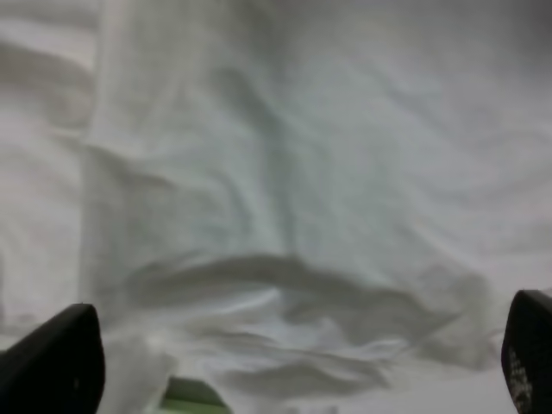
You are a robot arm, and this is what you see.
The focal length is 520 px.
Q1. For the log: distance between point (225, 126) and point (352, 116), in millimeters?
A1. 50mm

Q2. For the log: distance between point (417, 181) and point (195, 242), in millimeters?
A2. 98mm

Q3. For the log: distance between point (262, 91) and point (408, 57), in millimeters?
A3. 54mm

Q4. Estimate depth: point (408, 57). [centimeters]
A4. 18.8cm

